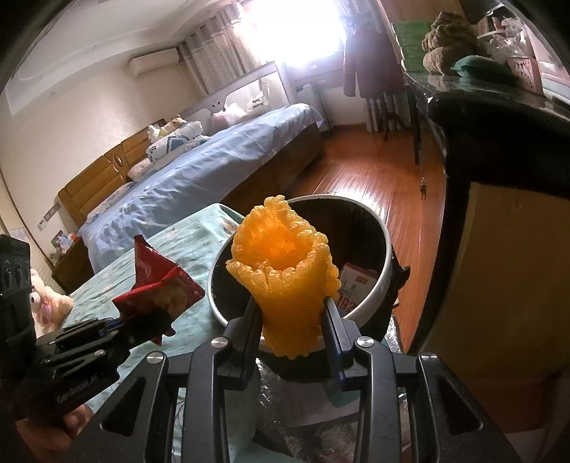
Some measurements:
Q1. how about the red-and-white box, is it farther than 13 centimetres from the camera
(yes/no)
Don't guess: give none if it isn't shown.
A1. yes

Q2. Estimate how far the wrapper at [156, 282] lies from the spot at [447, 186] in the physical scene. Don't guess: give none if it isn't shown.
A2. 22.7 centimetres

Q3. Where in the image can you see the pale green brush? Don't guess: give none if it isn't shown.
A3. none

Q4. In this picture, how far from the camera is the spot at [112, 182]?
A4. 190.8 centimetres

